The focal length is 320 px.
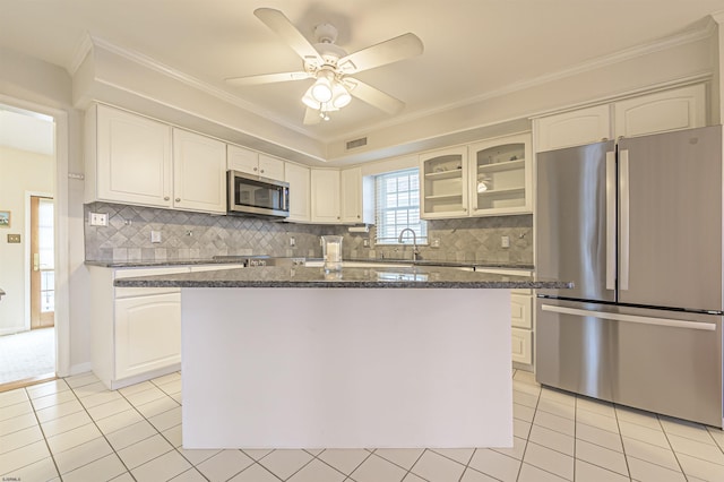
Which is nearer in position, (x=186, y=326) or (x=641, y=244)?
(x=186, y=326)

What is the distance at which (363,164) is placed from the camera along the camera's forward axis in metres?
4.27

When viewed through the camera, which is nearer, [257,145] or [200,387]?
[200,387]

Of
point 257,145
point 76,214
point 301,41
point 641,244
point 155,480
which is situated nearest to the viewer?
point 155,480

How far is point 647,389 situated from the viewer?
200 cm

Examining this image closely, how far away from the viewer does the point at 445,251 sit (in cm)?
381

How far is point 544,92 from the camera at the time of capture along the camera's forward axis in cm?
271

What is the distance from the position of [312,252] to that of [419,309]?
10.8ft

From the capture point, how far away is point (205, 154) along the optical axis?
3156 millimetres

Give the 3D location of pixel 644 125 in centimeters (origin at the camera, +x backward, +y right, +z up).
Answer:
(-230, 201, 82)

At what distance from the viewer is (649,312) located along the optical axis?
2002 mm

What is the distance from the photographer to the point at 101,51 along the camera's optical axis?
7.37ft

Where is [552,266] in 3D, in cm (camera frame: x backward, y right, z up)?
(-234, 138, -18)

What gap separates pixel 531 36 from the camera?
2.21 metres

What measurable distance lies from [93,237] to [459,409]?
308 cm

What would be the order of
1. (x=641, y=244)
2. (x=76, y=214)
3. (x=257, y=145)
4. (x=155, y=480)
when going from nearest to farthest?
(x=155, y=480), (x=641, y=244), (x=76, y=214), (x=257, y=145)

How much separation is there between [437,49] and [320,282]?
6.64 feet

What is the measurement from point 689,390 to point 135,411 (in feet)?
11.0

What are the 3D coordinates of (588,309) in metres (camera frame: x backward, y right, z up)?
(-2.21, 1.54, -0.47)

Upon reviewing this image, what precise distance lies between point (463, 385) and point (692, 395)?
1440 mm

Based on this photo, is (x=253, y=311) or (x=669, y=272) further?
(x=669, y=272)

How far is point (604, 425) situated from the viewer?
1.89m

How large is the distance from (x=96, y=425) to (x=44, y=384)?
3.42 feet
